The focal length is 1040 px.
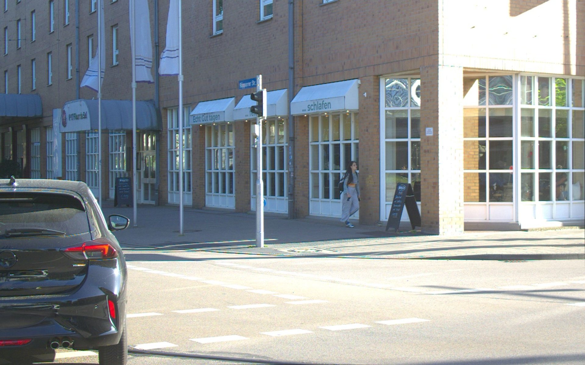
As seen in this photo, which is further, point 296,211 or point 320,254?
point 296,211

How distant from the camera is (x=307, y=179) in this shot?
29839 mm

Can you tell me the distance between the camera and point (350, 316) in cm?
1127

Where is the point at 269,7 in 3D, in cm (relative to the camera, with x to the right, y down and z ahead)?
(-65, -528, 3231)

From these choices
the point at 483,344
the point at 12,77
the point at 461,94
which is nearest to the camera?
the point at 483,344

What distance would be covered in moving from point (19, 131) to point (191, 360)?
197ft

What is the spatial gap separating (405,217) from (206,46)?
1456 cm

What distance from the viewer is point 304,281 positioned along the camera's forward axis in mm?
15226

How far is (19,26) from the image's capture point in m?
65.4

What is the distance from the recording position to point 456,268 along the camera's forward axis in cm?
1796

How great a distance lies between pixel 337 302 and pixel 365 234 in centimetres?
1215

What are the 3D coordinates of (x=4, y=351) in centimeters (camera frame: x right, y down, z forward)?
(-189, 114, 690)

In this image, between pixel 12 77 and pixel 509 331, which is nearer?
pixel 509 331

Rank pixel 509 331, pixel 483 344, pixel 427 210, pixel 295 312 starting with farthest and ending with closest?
pixel 427 210 → pixel 295 312 → pixel 509 331 → pixel 483 344

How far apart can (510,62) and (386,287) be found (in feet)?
39.2

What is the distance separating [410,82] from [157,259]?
31.1 feet

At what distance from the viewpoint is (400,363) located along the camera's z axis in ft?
27.6

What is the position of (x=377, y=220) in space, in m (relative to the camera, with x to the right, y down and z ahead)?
(2.23, 1.06, 26.68)

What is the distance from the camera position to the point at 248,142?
111 ft

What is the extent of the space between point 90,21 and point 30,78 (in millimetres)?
14976

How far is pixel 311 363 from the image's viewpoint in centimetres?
844

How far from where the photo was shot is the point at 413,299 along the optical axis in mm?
12874

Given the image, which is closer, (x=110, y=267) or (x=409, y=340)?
(x=110, y=267)
